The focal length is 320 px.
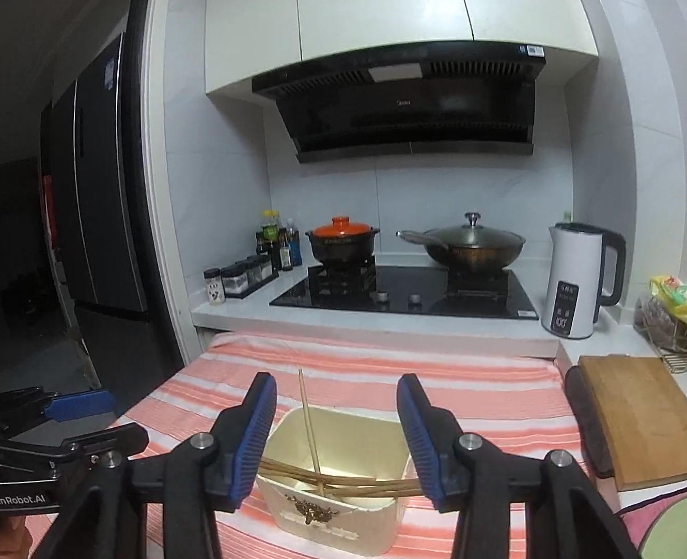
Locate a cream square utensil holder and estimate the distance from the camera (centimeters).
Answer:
(336, 522), 25.0 centimeters

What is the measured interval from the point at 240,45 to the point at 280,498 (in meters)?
1.185

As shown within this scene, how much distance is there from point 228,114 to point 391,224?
0.770 m

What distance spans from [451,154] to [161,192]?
99.1cm

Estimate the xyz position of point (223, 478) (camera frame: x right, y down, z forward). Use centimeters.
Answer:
(-3.2, 5.3, 6.8)

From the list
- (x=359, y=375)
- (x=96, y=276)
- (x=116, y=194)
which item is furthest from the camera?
(x=96, y=276)

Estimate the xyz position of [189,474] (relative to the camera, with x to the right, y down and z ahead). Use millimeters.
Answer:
(-40, 51, 65)

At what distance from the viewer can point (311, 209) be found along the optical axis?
1322 mm

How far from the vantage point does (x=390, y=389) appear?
58.6 centimetres

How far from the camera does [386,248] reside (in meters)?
1.272

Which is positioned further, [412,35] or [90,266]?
[90,266]

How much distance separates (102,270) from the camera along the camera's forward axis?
3.287 feet

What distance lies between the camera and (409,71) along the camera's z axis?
78.4 cm

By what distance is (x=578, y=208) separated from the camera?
0.903m

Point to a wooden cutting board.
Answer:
(645, 419)

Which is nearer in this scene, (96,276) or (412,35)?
(412,35)

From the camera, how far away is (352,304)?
874mm

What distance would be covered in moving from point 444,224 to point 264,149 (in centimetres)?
82.2

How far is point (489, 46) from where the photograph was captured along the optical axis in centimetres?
61.2
